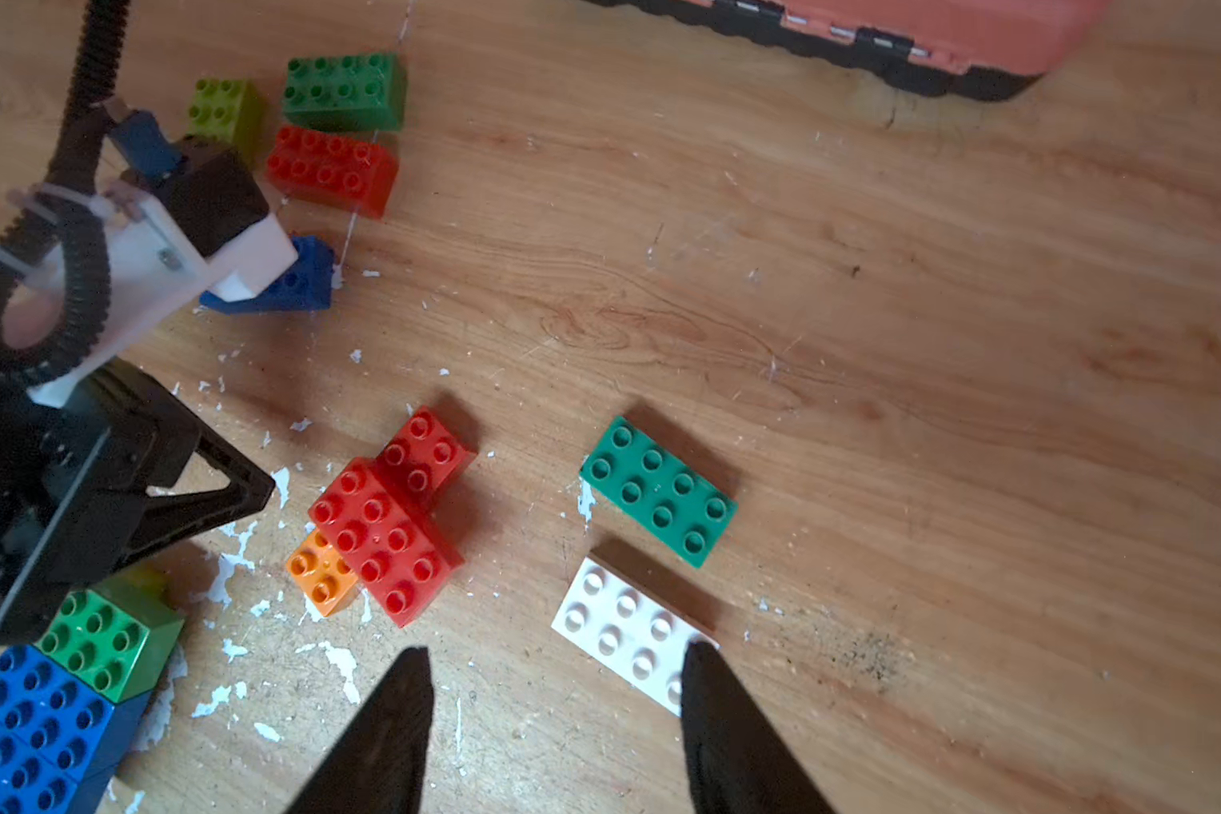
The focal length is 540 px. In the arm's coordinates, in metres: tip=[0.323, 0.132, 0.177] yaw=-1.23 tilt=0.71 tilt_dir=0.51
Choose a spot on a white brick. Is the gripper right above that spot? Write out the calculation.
White brick: pixel (625, 630)
Going straight down, the gripper lands at: (610, 576)
Error right in the image: about 0.007 m
Error up in the image: about -0.020 m
Image right, in the arm's axes = (cos(yaw), sin(yaw)) = (cos(-1.23), sin(-1.23)) = (0.334, -0.942)
Image up, in the arm's axes = (-sin(yaw), cos(yaw)) = (0.942, 0.334)
Move = error right * image right + error up * image up = 0.007 * (0.334, -0.942) + (-0.020) * (0.942, 0.334) = (-0.017, -0.013) m
Goal = tip + move = (0.323, 0.132) + (-0.017, -0.013) = (0.306, 0.119) m
Length of the move = sqrt((-0.017)^2 + (-0.013)^2) = 0.021 m
Lined up (within 0.02 m)? 0.021 >= 0.02, so no
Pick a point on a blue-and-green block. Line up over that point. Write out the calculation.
Blue-and-green block: pixel (49, 721)
Going straight down, the gripper lands at: (610, 576)
Error right in the image: about -0.246 m
Error up in the image: about -0.062 m
Image right, in the arm's axes = (cos(yaw), sin(yaw)) = (cos(-1.23), sin(-1.23)) = (0.334, -0.942)
Image up, in the arm's axes = (-sin(yaw), cos(yaw)) = (0.942, 0.334)
Move = error right * image right + error up * image up = -0.246 * (0.334, -0.942) + (-0.062) * (0.942, 0.334) = (-0.141, 0.211) m
Goal = tip + move = (0.323, 0.132) + (-0.141, 0.211) = (0.182, 0.343) m
Length of the move = sqrt((-0.141)^2 + 0.211^2) = 0.254 m
Already lined up (within 0.02 m)? 0.254 >= 0.02, so no
